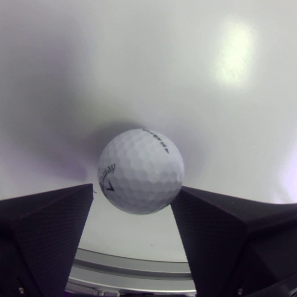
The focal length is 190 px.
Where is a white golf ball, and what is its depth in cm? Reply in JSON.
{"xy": [140, 171], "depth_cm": 9.5}
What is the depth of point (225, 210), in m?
0.06
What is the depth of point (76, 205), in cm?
9.5
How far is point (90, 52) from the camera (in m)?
0.09
